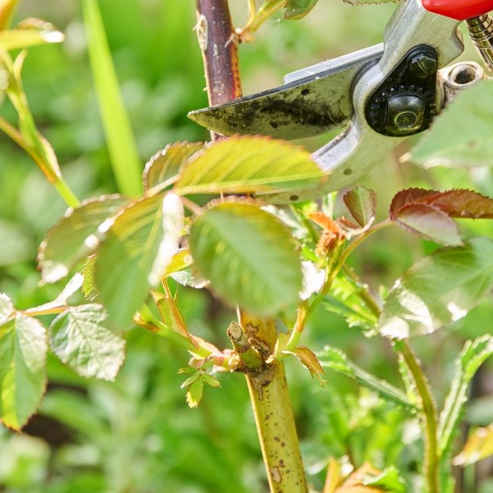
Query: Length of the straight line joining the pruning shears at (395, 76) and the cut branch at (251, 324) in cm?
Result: 9.1
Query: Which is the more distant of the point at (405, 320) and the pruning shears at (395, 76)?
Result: pruning shears at (395, 76)
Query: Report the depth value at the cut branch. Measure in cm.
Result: 42.3
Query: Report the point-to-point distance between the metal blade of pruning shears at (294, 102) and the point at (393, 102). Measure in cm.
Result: 3.2
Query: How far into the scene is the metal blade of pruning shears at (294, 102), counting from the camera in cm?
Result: 45.4
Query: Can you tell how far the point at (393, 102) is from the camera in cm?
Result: 44.6
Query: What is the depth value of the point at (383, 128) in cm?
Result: 45.2
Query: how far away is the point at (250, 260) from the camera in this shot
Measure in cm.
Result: 35.0
